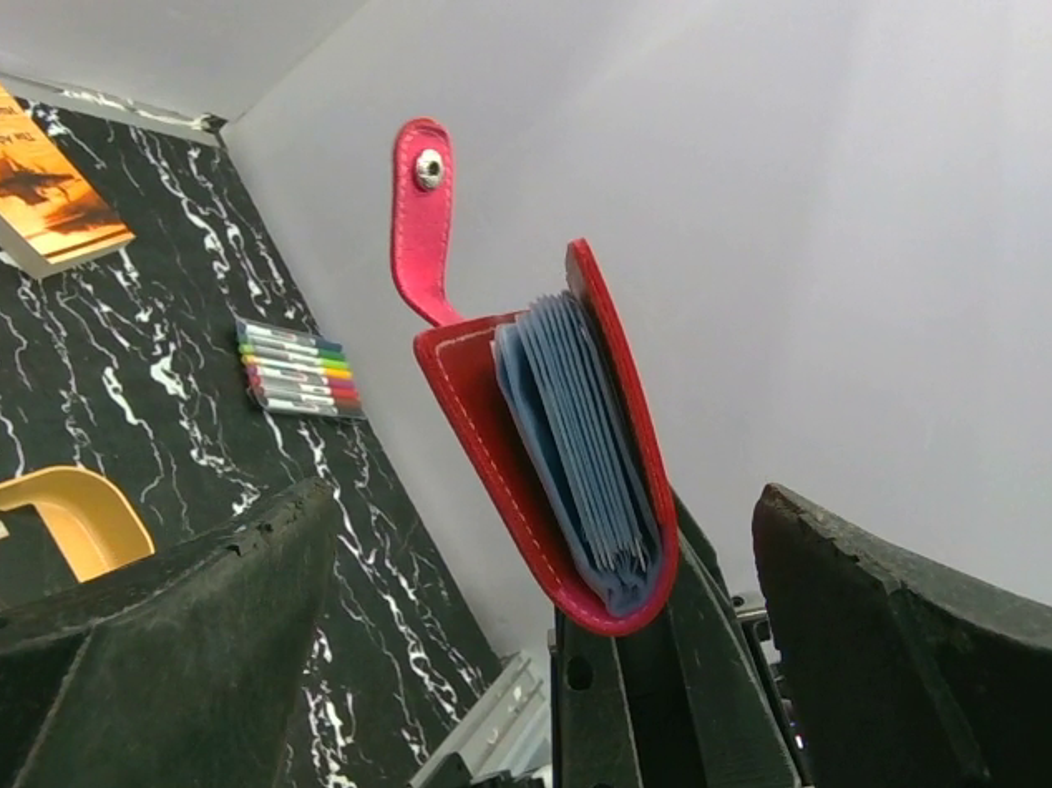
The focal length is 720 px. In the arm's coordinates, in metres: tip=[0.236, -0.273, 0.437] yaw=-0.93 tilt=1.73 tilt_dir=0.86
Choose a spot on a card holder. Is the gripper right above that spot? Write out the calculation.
Card holder: at (528, 372)
Going straight down, the gripper lands at: (541, 490)
Error right in the picture ≈ -0.020 m
Error up in the picture ≈ 0.010 m
Picture right, in the arm's axes = (cos(yaw), sin(yaw)) = (cos(-0.93), sin(-0.93)) = (0.598, -0.802)
Picture up, in the arm's axes = (-sin(yaw), cos(yaw)) = (0.802, 0.598)
Move = error right × picture right + error up × picture up = -0.020 × (0.598, -0.802) + 0.010 × (0.802, 0.598) = (-0.004, 0.022) m
Goal = tip + move = (0.236, -0.273) + (-0.004, 0.022) = (0.232, -0.251) m
Length of the move = √((-0.004)² + 0.022²) = 0.022 m
Lined up (within 0.02 m)? 0.022 ≥ 0.02, so no
